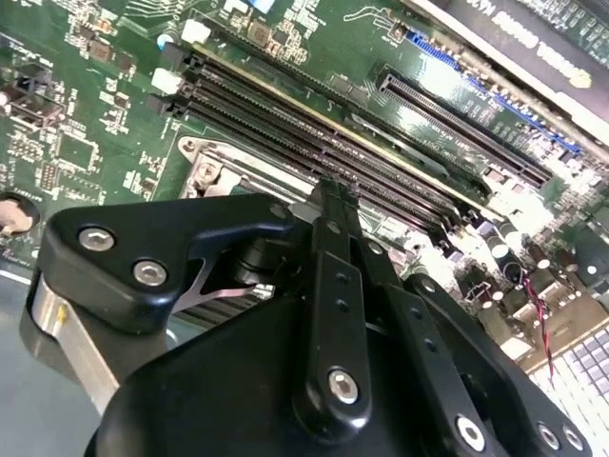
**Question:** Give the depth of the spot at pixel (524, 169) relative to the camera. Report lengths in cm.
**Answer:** 16.4 centimeters

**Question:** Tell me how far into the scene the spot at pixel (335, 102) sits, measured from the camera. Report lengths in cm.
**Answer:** 15.2 centimeters

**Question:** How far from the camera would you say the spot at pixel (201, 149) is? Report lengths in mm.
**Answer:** 170 millimeters

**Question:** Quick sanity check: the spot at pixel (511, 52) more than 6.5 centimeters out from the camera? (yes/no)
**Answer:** yes

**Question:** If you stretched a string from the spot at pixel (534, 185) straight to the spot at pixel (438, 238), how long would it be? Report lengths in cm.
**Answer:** 4.8 centimeters

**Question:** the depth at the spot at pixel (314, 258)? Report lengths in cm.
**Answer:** 9.6 centimeters

